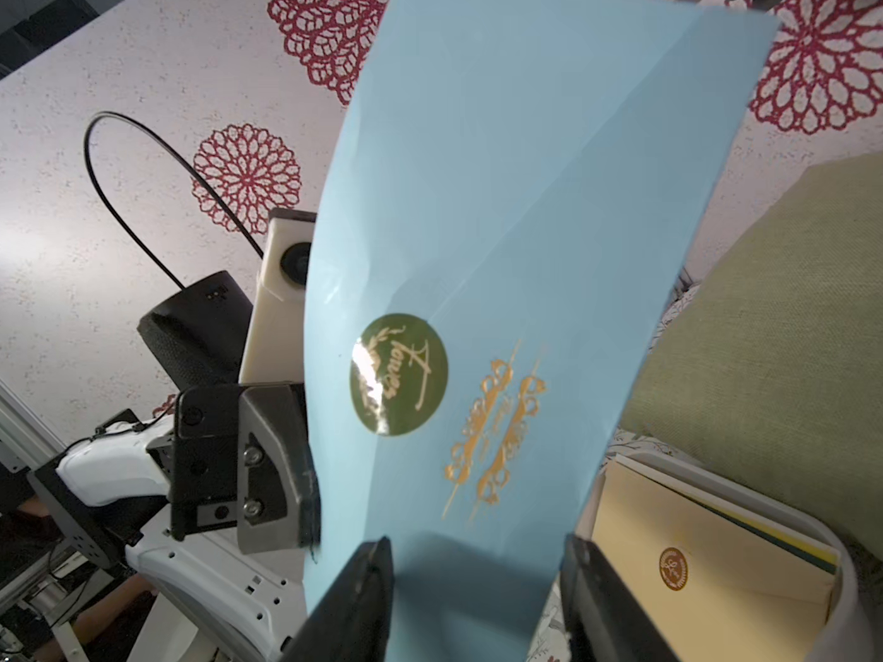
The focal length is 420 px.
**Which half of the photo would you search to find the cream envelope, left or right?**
right

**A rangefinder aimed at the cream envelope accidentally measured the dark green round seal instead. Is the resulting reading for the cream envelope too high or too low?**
too low

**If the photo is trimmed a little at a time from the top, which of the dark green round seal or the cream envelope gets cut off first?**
the dark green round seal

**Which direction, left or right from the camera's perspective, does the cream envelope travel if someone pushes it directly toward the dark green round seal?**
left

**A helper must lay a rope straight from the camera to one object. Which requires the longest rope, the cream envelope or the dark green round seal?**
the cream envelope

